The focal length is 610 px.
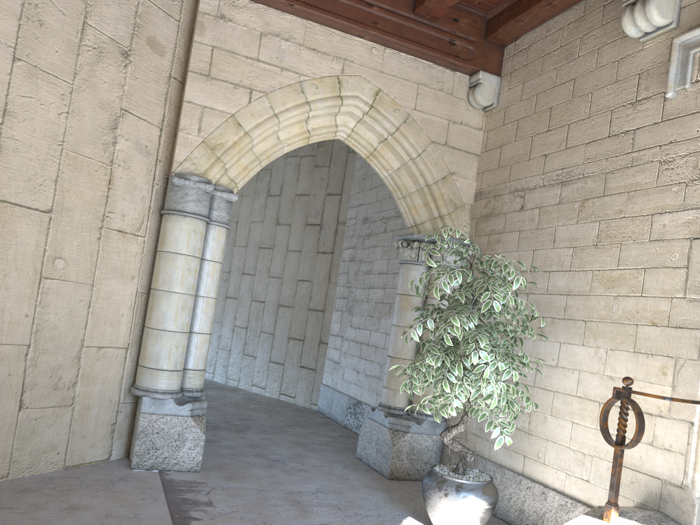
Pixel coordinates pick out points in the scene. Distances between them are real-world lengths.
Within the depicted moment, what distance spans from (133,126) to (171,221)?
1.91ft

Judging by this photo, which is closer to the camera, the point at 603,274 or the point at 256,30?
the point at 603,274

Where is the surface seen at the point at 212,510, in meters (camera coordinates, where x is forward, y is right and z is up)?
(3.04, -0.69, -1.10)

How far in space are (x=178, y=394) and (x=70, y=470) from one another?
2.30 feet

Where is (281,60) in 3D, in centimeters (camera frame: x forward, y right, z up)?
(389, -44, 148)

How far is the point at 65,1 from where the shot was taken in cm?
304

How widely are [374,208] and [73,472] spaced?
3784 millimetres

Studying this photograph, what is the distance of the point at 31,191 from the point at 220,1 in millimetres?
1683

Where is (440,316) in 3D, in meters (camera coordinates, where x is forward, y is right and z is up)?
(3.09, 0.46, -0.13)

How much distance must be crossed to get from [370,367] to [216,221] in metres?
2.37

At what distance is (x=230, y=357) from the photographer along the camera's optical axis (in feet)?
25.3

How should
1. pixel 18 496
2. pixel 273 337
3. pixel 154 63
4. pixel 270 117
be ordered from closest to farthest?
1. pixel 18 496
2. pixel 154 63
3. pixel 270 117
4. pixel 273 337

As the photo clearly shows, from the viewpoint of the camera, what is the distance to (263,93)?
3843 millimetres

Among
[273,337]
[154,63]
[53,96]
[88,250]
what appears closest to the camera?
[53,96]

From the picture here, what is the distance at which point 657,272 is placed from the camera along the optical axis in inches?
113

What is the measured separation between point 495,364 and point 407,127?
2044mm

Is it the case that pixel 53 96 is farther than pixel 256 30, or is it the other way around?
pixel 256 30

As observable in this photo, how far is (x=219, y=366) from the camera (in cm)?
783

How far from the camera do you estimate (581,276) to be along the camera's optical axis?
3.34 metres

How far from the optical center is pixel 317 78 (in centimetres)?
398

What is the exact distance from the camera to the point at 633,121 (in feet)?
10.4

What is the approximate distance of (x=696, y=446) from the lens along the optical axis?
2.58 m

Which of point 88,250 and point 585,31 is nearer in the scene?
point 88,250
